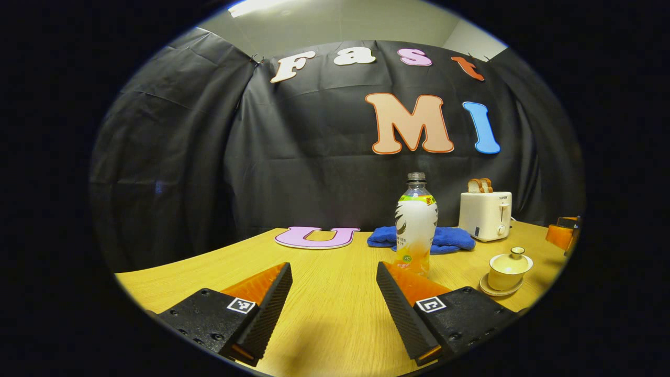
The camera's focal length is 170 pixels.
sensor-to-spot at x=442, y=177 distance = 0.62 m.
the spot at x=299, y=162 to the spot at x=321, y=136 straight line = 0.17 m.
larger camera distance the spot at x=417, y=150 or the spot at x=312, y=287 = The spot at x=417, y=150.
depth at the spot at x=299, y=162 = 0.77 m.
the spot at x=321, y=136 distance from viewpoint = 0.74 m.
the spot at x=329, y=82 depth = 0.73 m.
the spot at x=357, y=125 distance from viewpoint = 0.70 m.
